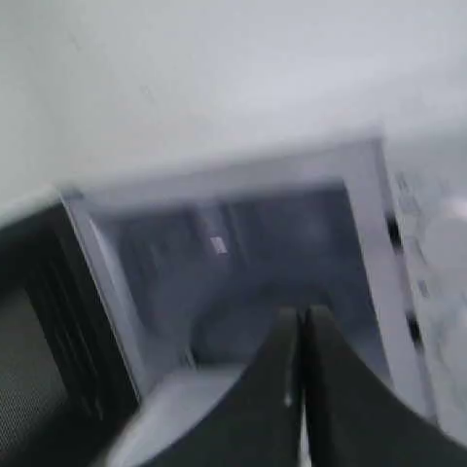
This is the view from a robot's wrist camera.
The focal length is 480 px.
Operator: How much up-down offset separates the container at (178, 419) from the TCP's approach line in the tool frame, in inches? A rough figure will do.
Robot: 10 in down
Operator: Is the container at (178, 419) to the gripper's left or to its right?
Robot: left
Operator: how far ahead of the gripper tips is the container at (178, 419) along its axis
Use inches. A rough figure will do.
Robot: approx. 10 in
